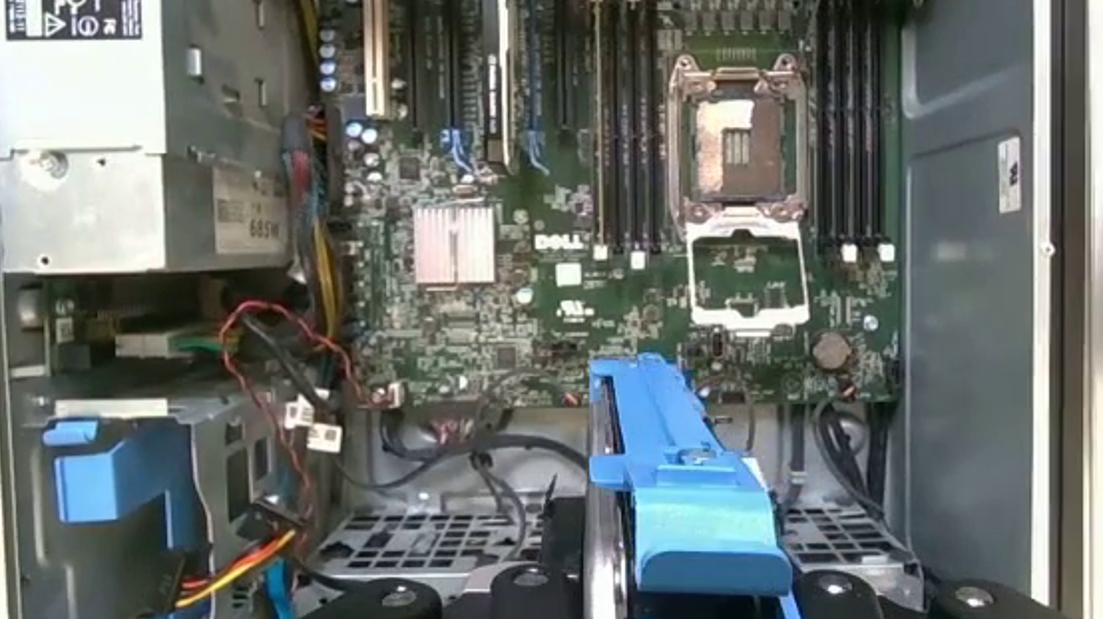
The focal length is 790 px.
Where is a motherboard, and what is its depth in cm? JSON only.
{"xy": [614, 100], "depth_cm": 43.6}
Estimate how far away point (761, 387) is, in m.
0.449
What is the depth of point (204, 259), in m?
0.328
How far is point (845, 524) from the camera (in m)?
0.428
